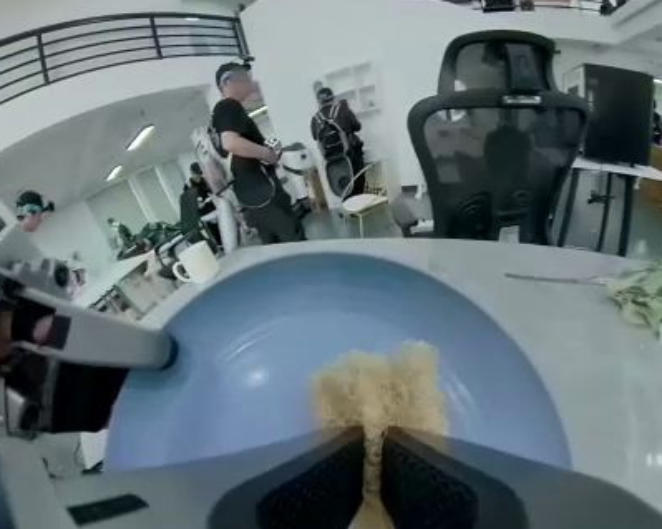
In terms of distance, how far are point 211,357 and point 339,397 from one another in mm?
106

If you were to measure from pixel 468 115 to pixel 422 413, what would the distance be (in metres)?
0.654

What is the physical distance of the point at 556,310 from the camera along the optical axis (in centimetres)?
23.7

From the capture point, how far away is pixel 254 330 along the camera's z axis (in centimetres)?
17.0

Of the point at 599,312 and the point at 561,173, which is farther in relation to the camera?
the point at 561,173

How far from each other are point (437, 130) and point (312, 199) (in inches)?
128.59

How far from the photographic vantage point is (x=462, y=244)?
1.479 ft

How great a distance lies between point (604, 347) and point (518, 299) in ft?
0.425

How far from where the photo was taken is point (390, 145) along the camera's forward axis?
10.383 feet

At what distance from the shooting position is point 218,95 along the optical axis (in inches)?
124.68

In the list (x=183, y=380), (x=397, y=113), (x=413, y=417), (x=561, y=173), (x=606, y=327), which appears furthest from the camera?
(x=397, y=113)

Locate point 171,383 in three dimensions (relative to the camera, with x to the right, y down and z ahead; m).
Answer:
(-0.112, 0.076, 0.147)

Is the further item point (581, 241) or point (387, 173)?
point (387, 173)

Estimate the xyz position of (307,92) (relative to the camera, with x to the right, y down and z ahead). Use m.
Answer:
(-0.386, -2.409, 3.239)

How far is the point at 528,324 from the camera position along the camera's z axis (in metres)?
0.240

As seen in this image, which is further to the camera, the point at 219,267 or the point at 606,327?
the point at 219,267

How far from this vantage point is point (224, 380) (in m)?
0.160

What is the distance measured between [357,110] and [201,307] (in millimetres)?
3628

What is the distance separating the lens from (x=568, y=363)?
17.5 cm

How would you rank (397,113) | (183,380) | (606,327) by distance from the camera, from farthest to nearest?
(397,113) > (606,327) > (183,380)

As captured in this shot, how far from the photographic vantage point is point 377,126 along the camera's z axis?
10.214ft

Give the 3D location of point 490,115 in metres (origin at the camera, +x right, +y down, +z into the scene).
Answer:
(0.361, -0.374, 0.486)
